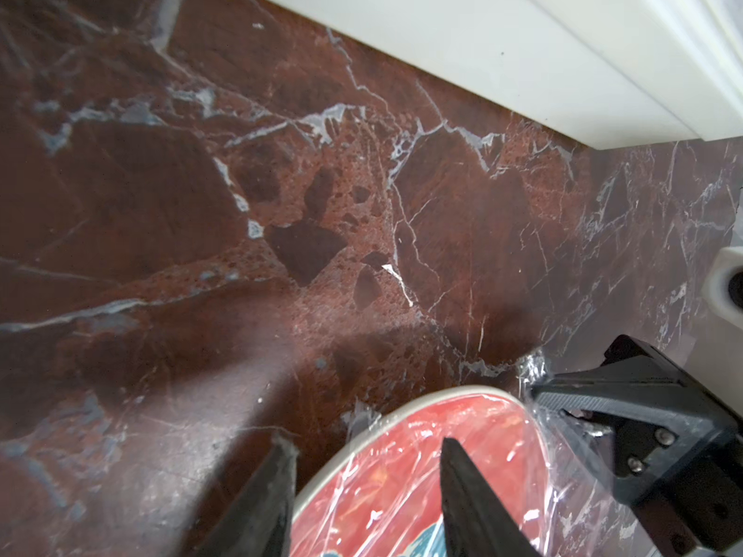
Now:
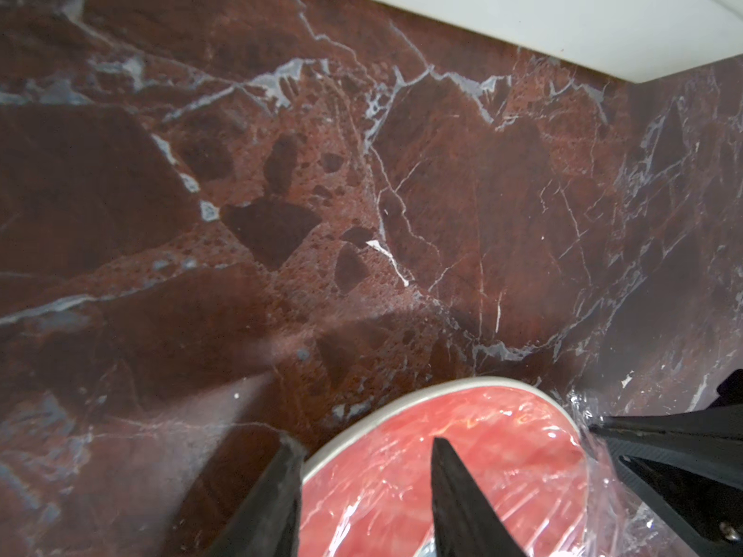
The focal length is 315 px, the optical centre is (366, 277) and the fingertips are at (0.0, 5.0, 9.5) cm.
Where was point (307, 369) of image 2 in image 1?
[323, 377]
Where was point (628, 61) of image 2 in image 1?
[592, 133]
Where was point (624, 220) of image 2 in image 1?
[581, 260]
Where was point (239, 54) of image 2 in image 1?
[294, 95]
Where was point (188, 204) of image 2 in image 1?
[238, 222]
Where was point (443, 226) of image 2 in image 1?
[444, 256]
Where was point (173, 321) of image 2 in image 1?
[212, 328]
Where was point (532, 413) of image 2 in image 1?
[507, 421]
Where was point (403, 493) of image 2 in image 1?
[400, 494]
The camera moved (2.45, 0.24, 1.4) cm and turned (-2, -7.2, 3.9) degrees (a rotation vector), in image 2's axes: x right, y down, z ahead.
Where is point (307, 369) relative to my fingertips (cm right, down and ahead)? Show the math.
Match in image 1: (323, 377)
Lens distortion: small
Without the rotation = (323, 377) rotated by (2, 7.2, -3.9) degrees = (369, 366)
Shift in x = 369 - 307 = 62 px
Pixels from centre = 369 - 366 = 3 px
Depth = (focal length * move right - pixels from centre * move ahead) / shift = (315 * 2.45 - 3 * 1.4) / 62 = (771.75 - 4.2) / 62 = 767.55 / 62 = 12.4 cm
Right of the camera: about -2.3 cm
Down from the camera: about 3.4 cm
From the fingertips = (right, down, depth) - fingertips = (-2.3, 3.4, 12.4) - (0.0, 5.0, 9.5) = (-2.3, -1.6, 2.9) cm
Between the fingers? no
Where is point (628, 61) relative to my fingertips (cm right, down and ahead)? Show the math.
Match in image 1: (592, 133)
Lens distortion: small
Without the rotation = (592, 133) rotated by (2, 7.2, -3.9) degrees = (651, 85)
Shift in y = 85 - 61 = 24 px
Pixels from centre = 85 - 277 = -192 px
Depth = (focal length * move down - pixels from centre * move ahead) / shift = (315 * 0.24 - (-192) * 1.4) / 24 = (75.6 - (-268.8)) / 24 = 344.4 / 24 = 14.3 cm
Right of the camera: about 11.9 cm
Down from the camera: about -9.2 cm
From the fingertips = (right, down, depth) - fingertips = (11.9, -9.2, 14.3) - (0.0, 5.0, 9.5) = (11.9, -14.2, 4.8) cm
Between the fingers? no
